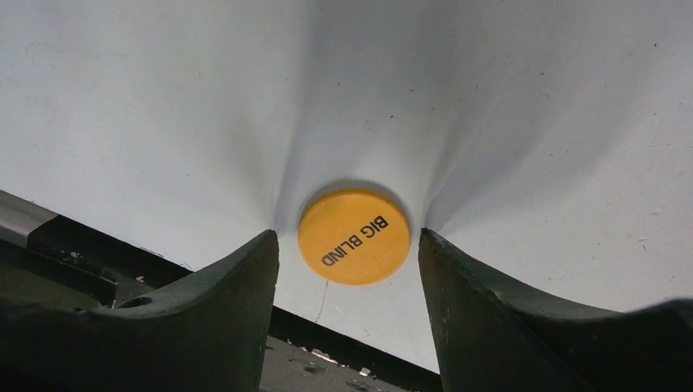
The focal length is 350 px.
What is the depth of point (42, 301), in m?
0.168
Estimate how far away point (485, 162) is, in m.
0.134
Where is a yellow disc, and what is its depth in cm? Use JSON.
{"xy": [355, 228], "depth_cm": 14.7}
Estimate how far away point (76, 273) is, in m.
0.166
